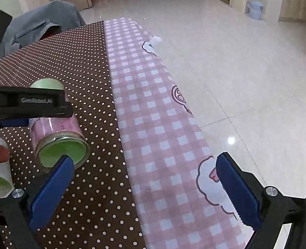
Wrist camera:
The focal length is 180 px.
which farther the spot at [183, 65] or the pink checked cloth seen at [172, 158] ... spot at [183, 65]
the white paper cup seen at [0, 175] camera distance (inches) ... 5.9
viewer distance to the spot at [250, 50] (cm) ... 158.5
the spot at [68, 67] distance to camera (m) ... 0.342
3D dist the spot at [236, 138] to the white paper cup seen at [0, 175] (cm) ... 113.6
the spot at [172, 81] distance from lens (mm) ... 289
